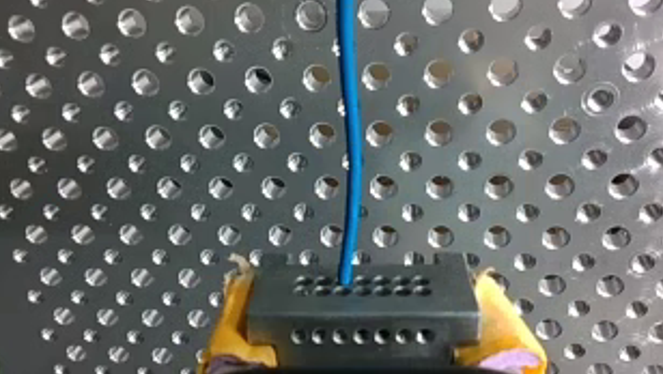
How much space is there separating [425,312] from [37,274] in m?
0.21

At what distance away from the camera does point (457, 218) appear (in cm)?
23.0

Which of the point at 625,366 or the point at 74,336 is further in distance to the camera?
the point at 74,336

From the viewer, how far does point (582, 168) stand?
0.704 ft

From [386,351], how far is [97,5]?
16.2cm

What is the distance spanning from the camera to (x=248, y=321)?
11.6 cm

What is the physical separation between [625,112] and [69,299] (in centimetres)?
22.7

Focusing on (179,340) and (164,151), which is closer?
(164,151)

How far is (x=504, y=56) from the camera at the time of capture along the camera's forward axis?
203mm

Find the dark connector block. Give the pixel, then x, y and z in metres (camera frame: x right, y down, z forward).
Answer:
(362, 312), at (0.005, 0.022, 0.112)

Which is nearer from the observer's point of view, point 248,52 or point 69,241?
point 248,52

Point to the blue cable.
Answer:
(351,130)

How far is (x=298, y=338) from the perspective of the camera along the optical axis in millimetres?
114

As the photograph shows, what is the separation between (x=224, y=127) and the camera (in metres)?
0.23

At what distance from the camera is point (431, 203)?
0.23 metres

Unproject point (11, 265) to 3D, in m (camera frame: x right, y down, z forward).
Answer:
(-0.132, 0.033, 0.272)

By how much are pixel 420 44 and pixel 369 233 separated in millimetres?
72

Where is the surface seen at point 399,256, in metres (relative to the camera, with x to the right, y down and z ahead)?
(0.025, 0.026, 0.241)

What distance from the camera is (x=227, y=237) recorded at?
252mm
